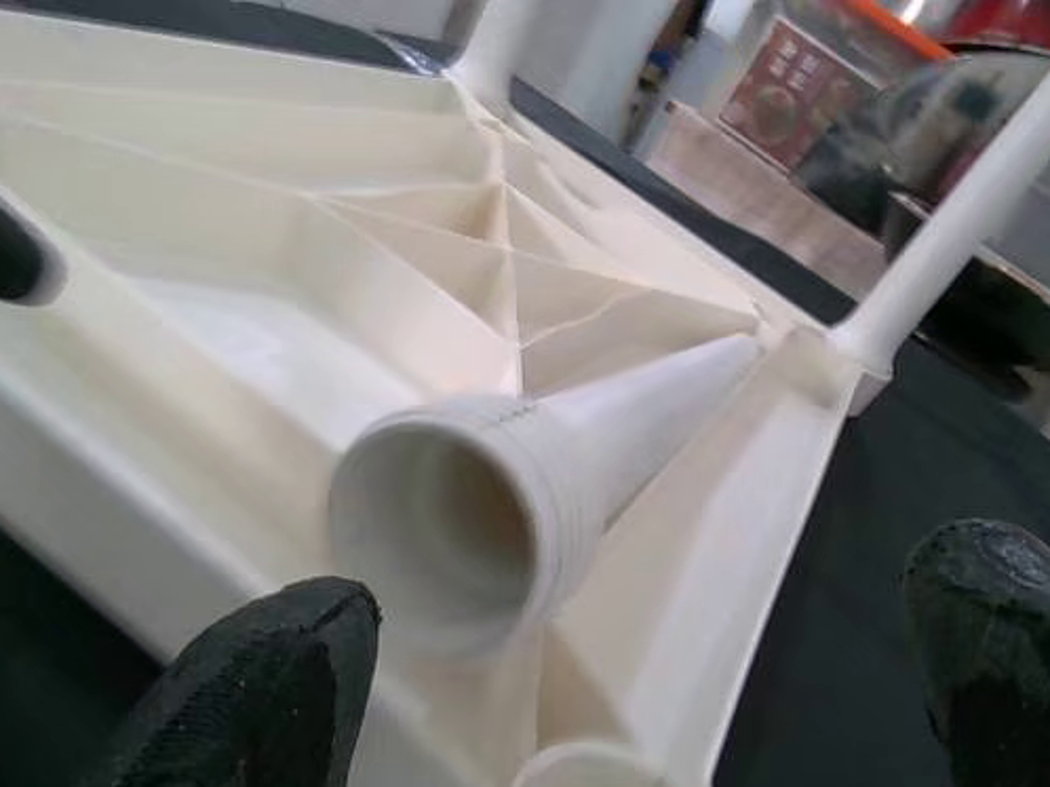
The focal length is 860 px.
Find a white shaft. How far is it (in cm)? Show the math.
Location: (485, 68)
Edges: (469, 43), (519, 58)
Size in pixels = sqrt((519 - 469)^2 + (58 - 43)^2) = 52 px
Physical size: about 3.5 cm
Depth = focal length * physical size / size in pixels = 860 * 3.5 / 52 = 57.9 cm
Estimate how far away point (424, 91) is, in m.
0.525
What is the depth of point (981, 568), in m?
0.086
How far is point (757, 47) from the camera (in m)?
1.301
